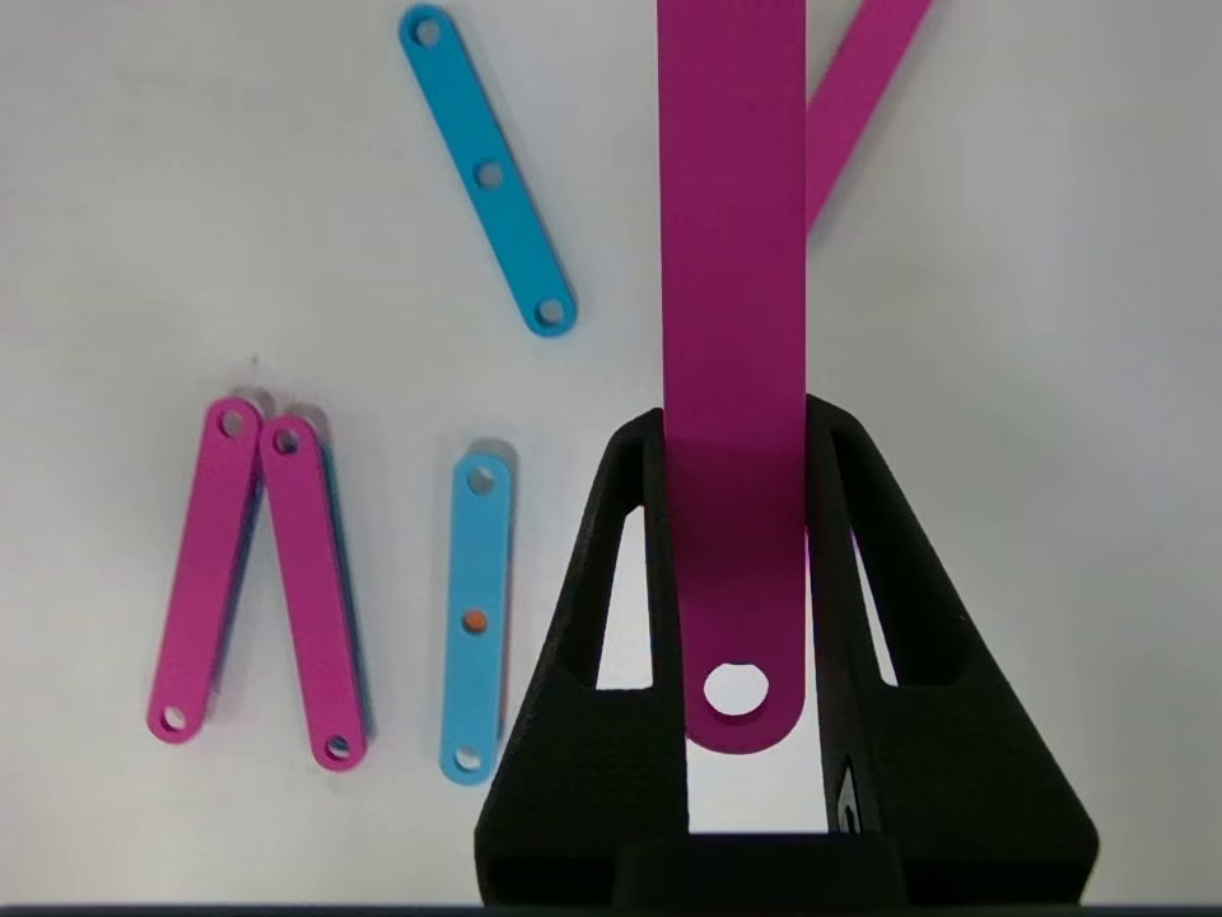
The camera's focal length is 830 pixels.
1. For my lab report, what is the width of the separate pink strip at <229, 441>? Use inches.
0.9 inches wide.
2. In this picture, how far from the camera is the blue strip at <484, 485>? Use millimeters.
Roughly 289 millimeters.
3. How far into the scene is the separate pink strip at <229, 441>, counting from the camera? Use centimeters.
Close to 28.7 centimeters.
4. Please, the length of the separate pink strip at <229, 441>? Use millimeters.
Roughly 128 millimeters.
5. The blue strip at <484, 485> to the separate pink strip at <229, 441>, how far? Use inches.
It's about 3.5 inches.
